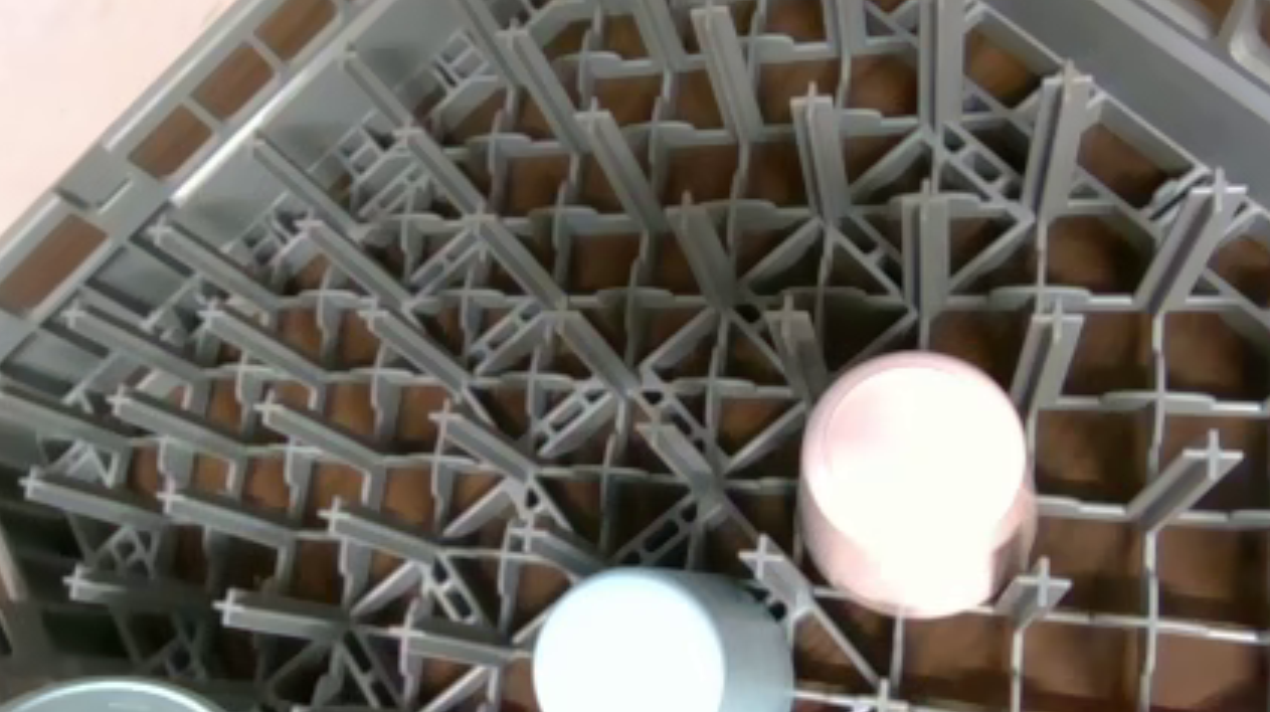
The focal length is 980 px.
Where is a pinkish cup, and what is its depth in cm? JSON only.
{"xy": [915, 478], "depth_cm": 26.1}
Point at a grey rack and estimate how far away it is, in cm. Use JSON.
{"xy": [478, 354], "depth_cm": 42.6}
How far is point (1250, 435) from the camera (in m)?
0.318
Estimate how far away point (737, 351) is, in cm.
38.8
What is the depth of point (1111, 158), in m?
0.354
